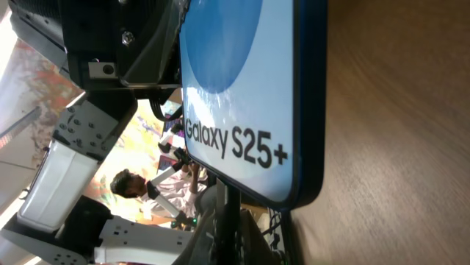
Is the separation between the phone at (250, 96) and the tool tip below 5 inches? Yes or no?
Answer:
yes
